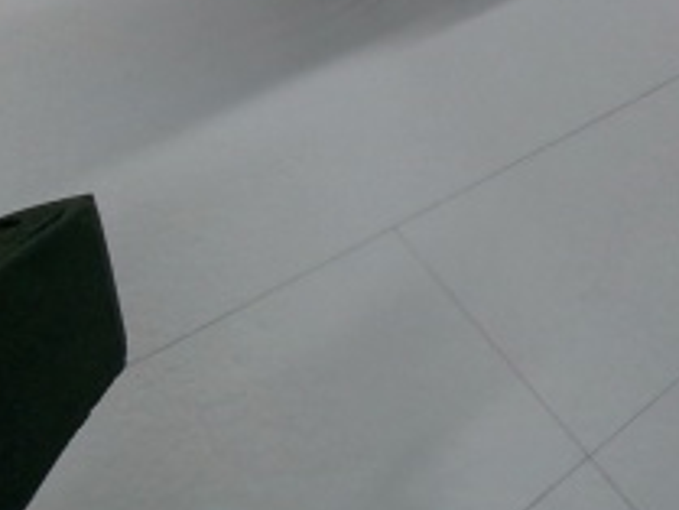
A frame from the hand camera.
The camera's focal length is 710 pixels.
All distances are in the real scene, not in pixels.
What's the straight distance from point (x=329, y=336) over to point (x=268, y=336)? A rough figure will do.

2 cm

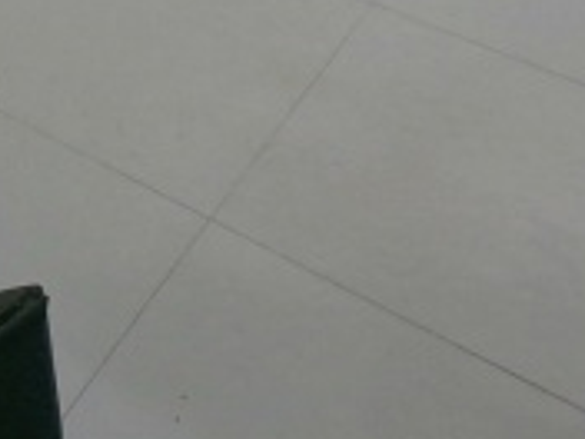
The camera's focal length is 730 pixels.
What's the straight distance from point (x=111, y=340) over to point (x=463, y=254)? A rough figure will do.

10 cm

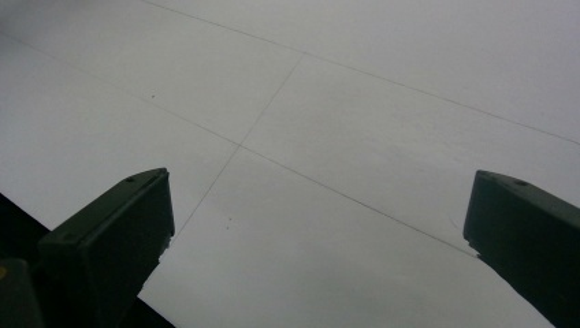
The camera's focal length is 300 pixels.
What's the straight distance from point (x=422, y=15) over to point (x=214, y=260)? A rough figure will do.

24 cm

